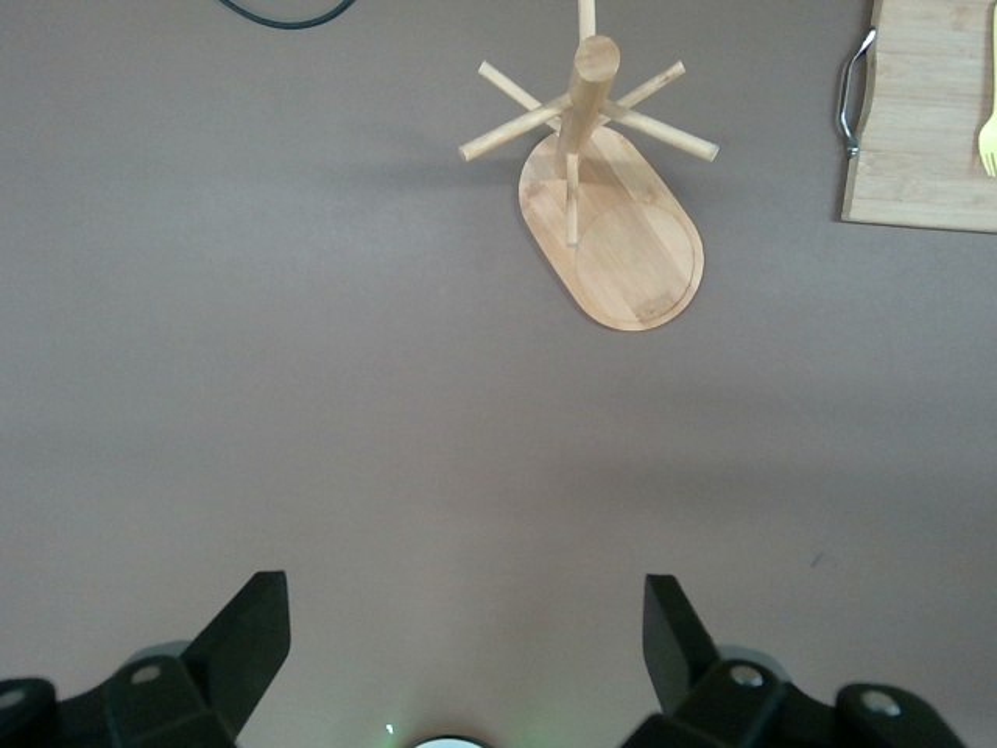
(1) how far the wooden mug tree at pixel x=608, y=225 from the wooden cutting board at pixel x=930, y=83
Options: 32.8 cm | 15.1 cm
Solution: 32.8 cm
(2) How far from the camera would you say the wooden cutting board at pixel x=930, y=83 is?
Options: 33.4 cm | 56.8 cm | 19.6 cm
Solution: 56.8 cm
